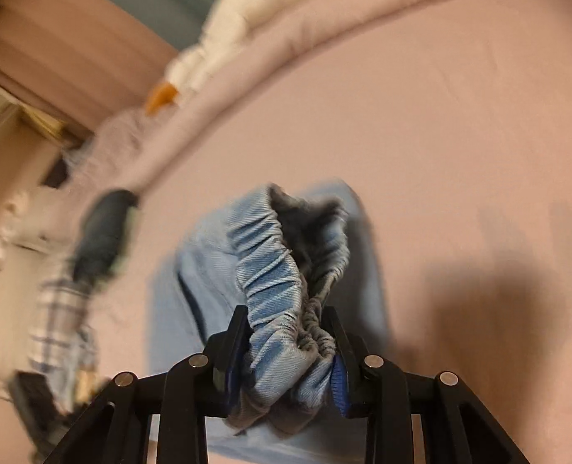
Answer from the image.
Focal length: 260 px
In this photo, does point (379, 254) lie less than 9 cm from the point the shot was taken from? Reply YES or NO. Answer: NO.
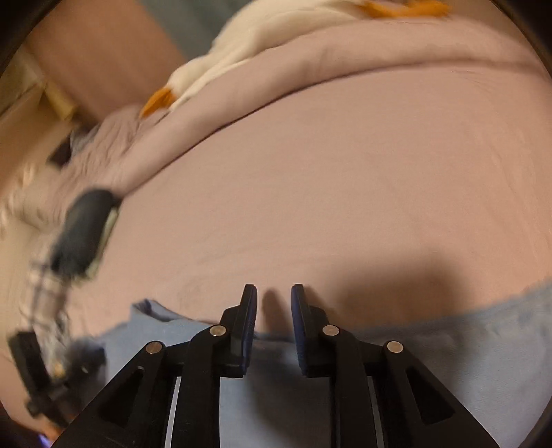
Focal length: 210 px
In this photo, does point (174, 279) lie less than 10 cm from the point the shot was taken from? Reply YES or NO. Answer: NO.
